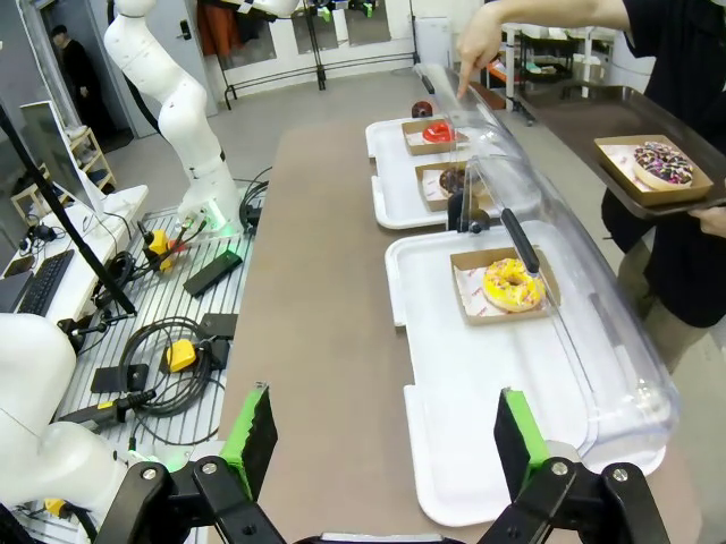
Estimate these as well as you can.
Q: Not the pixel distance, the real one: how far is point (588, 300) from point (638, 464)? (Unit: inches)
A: 8.7 inches.
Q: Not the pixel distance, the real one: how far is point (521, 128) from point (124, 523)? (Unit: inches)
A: 129.0 inches.
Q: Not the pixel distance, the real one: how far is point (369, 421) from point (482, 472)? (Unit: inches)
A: 6.1 inches.
